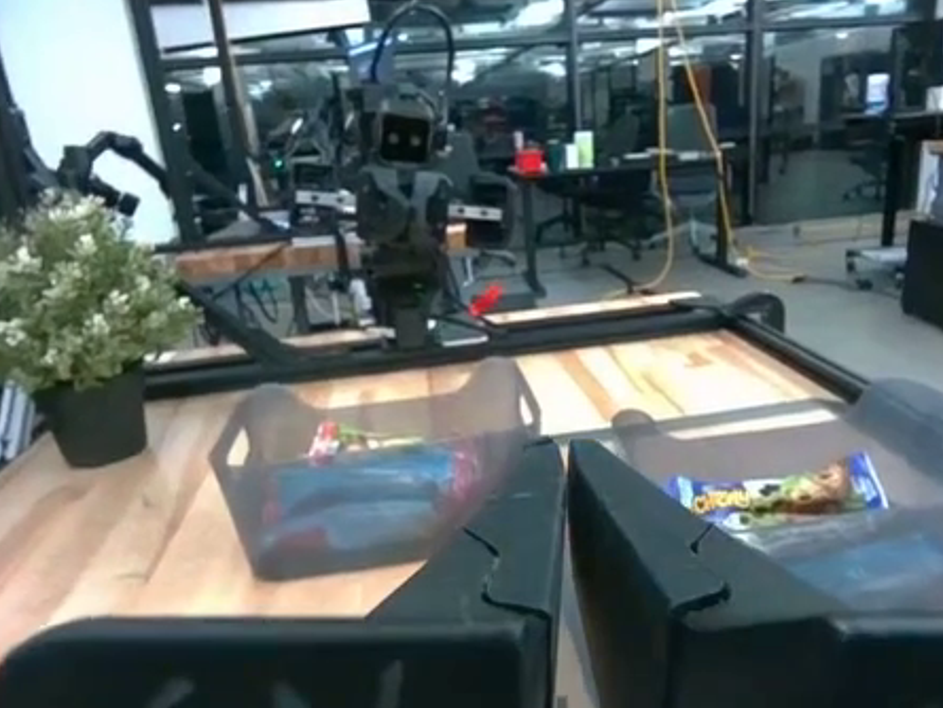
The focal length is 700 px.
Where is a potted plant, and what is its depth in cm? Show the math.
Location: (51, 299)
Endpoints: (13, 383), (116, 212)
Apparent size = √((116 − 13)² + (383 − 212)²) = 200 px
Physical size ≈ 15.4 cm
Depth = focal length × physical size ÷ apparent size = 700 × 15.4 ÷ 200 = 53.9 cm
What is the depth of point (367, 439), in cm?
48.7
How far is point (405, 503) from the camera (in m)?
0.413
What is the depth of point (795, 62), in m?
4.829
